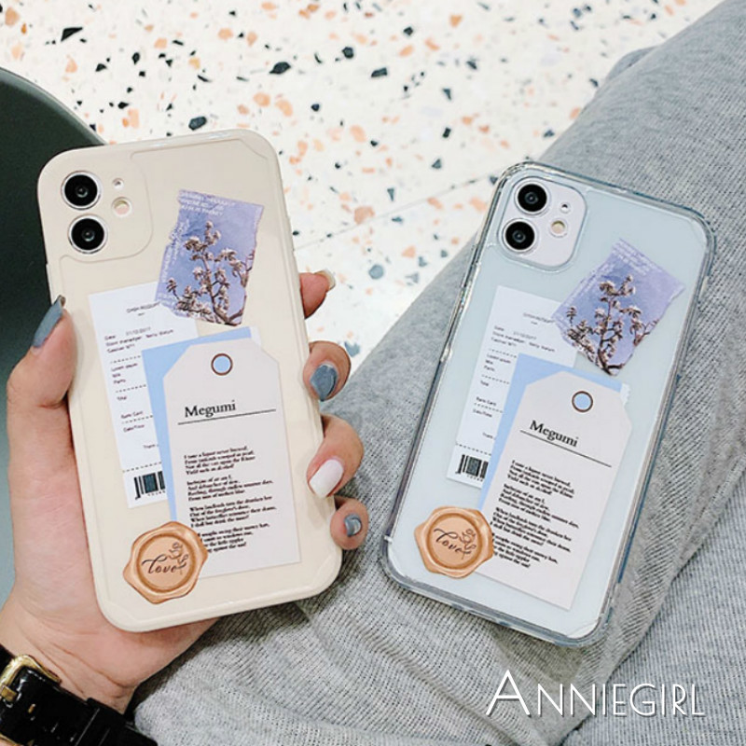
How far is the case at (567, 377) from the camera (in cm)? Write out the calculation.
Opposite edges: (617, 186), (484, 617)
Real size ≈ 15.5 cm
Size in pixels = sqrt((617 - 484)^2 + (617 - 186)^2) = 451 px
Focal length ≈ 750 px
Depth = focal length * real size / size in pixels = 750 * 15.5 / 451 = 25.8 cm
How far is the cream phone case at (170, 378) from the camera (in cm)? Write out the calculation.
Opposite edges: (148, 141), (221, 618)
Real size ≈ 15.7 cm
Size in pixels = sqrt((221 - 148)^2 + (618 - 141)^2) = 483 px
Depth = focal length * real size / size in pixels = 750 * 15.7 / 483 = 24.4 cm
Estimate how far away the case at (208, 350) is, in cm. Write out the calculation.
Opposite edges: (148, 141), (221, 618)
Real size ≈ 15.7 cm
Size in pixels = sqrt((221 - 148)^2 + (618 - 141)^2) = 483 px
Depth = focal length * real size / size in pixels = 750 * 15.7 / 483 = 24.4 cm
